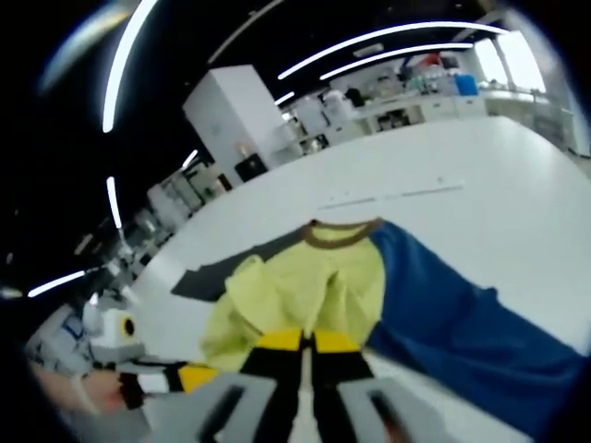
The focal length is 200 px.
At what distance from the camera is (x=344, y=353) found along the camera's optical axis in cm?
8.1

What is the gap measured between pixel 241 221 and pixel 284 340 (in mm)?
586

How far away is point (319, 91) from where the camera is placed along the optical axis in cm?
472.8

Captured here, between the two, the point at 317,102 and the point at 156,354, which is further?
the point at 317,102

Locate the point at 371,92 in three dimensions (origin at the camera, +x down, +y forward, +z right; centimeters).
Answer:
(-418.9, 414.7, 195.3)

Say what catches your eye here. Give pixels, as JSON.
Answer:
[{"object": "blue panel", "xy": [462, 322]}]

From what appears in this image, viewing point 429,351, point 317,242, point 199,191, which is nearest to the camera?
point 429,351

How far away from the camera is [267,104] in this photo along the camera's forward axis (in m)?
2.61

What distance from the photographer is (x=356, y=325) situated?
0.517 feet

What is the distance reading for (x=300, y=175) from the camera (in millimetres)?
722

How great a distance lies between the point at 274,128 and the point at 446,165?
2.98m

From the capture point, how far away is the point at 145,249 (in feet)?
12.89

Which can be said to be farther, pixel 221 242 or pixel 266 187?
pixel 266 187

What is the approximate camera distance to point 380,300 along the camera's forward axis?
0.578 ft

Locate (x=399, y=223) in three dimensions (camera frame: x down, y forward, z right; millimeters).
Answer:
(-21, 260, 141)

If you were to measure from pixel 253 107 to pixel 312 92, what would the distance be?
11.957ft

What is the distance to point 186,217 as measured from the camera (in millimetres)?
4933

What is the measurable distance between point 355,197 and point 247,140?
2.59m
